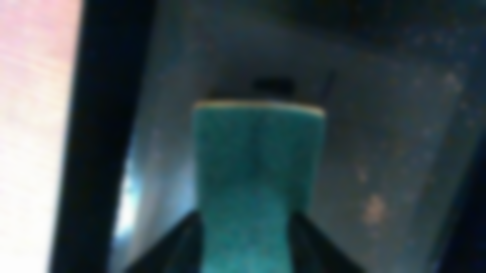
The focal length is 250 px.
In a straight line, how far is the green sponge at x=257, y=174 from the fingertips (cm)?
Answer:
About 2.0 cm
